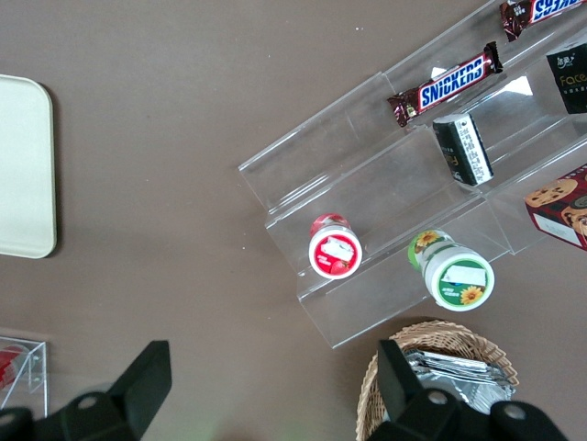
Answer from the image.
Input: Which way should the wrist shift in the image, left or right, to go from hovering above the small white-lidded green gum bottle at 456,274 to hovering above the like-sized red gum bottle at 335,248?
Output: left
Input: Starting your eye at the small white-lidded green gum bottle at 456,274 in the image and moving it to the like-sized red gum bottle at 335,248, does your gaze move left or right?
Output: left
